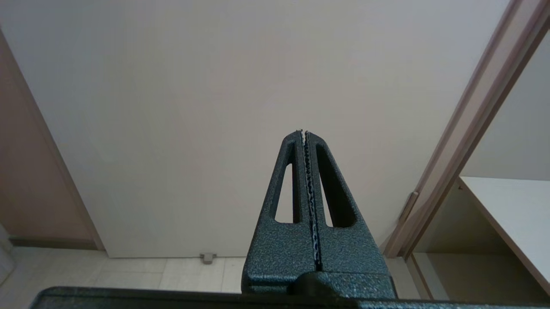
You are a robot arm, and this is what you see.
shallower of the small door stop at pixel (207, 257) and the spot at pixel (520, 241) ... The spot at pixel (520, 241)
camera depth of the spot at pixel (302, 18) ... 497 mm
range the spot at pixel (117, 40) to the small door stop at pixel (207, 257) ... 693 mm
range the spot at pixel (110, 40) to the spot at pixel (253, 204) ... 514 mm
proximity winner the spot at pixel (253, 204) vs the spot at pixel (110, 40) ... The spot at pixel (110, 40)
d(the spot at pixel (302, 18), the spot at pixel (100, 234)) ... 844 mm
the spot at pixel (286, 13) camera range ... 491 mm
